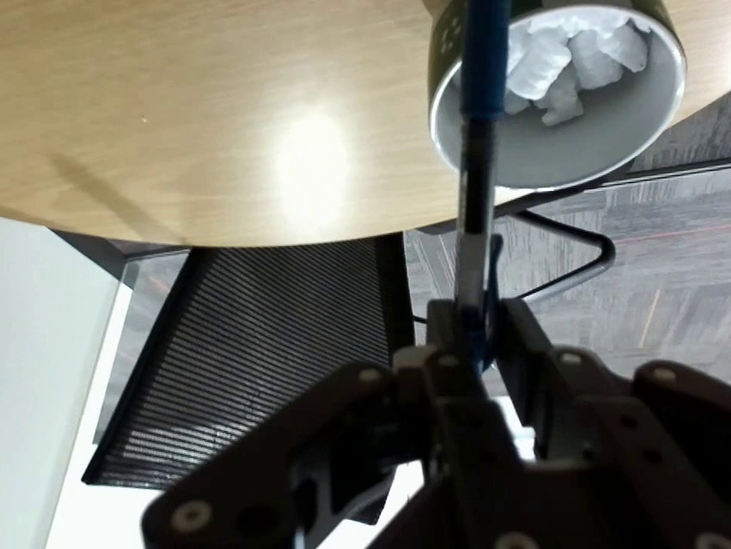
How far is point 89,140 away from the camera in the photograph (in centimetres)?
42.8

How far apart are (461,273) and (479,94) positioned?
46 mm

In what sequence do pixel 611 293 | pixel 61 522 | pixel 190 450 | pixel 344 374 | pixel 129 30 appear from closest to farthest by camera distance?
pixel 344 374, pixel 129 30, pixel 190 450, pixel 61 522, pixel 611 293

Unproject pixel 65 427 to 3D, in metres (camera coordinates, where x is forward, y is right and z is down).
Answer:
(1.949, -1.036, 0.529)

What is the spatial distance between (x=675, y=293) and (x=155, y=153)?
2.286m

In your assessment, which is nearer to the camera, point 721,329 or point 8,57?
point 8,57

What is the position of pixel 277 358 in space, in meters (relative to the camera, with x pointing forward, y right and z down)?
(0.690, -0.108, 0.104)

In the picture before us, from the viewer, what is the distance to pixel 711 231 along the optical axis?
1.853 m

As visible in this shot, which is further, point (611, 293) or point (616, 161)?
point (611, 293)

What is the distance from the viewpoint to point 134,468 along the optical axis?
579mm

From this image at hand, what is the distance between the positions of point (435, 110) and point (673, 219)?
181.4cm

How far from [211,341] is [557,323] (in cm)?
218.8

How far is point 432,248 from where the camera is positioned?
2.021 m

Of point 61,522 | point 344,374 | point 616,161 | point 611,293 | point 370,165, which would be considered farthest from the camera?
point 611,293

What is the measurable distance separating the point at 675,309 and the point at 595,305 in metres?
0.343

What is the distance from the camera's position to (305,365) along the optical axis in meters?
0.723

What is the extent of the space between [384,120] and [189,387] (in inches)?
14.87

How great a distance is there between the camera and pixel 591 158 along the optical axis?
1.033 feet

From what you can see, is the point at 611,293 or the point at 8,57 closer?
the point at 8,57

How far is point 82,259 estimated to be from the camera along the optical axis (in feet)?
6.475

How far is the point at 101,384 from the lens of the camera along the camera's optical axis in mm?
2110

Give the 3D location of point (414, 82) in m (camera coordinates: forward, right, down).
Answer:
(0.366, 0.032, -0.125)

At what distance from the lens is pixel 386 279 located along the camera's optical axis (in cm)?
82.6
